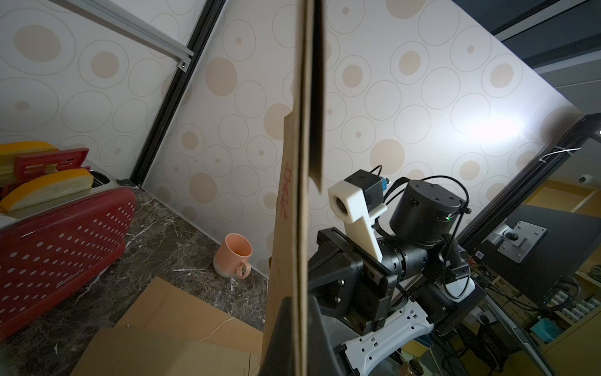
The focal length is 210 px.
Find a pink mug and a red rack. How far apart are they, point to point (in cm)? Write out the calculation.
Pink mug: at (234, 257), depth ≈ 58.5 cm
Red rack: at (64, 234), depth ≈ 29.9 cm
Difference in the image plane ≈ 19.6 cm
Depth difference = 58.5 - 29.9 = 28.6 cm
Straight-line distance = √(difference in the image plane² + depth difference²) = √(19.6² + 28.6²) = 34.7 cm
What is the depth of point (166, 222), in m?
0.653
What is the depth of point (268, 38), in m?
0.628
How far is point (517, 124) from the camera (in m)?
0.611
